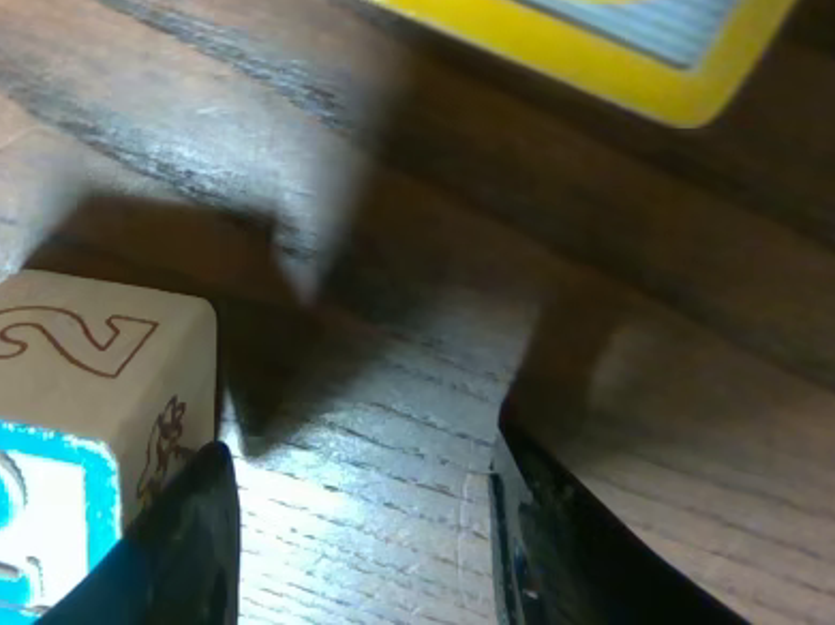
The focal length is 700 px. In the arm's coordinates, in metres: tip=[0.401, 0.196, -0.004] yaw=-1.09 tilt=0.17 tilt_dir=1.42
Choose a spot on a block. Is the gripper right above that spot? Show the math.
Block: at (24, 429)
Where the gripper would land: (348, 464)
Gap right in the image ≈ -0.030 m
Gap up in the image ≈ 0.022 m
Image right, in the arm's axes = (cos(yaw), sin(yaw)) = (cos(-1.09), sin(-1.09)) = (0.462, -0.887)
Image up, in the arm's axes = (-sin(yaw), cos(yaw)) = (0.887, 0.462)
Move = gap right × image right + gap up × image up = -0.030 × (0.462, -0.887) + 0.022 × (0.887, 0.462) = (0.006, 0.037) m
New position = tip + move = (0.401, 0.196) + (0.006, 0.037) = (0.407, 0.233) m
Distance to move = √(0.006² + 0.037²) = 0.037 m
Lined up (within 0.02 m)? 0.037 ≥ 0.02, so no
